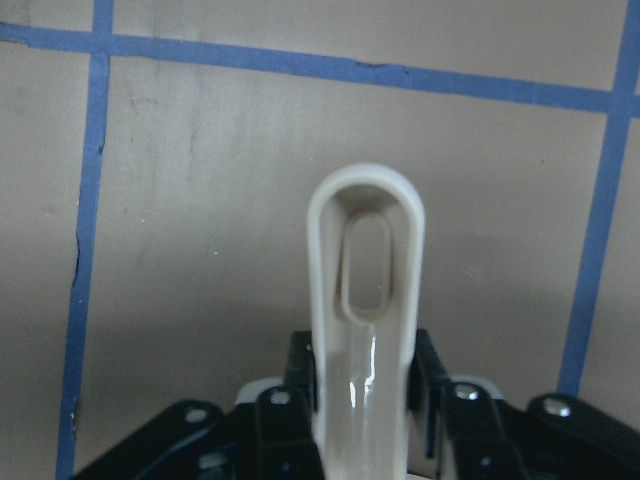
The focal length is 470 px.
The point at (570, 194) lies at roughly 21 cm from the camera.
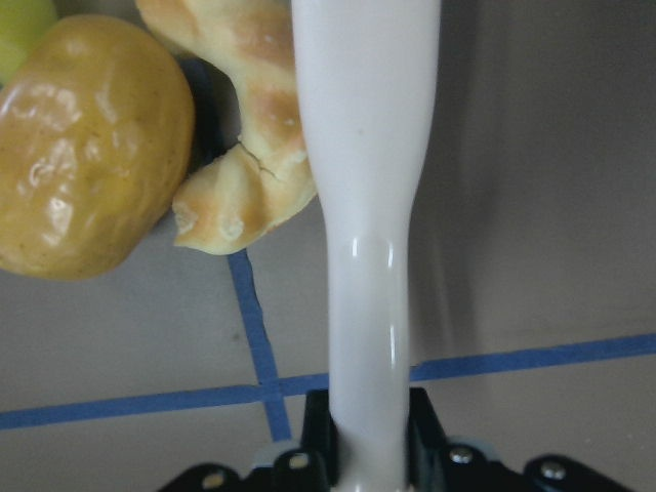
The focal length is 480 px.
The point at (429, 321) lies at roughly 21 cm from the camera.
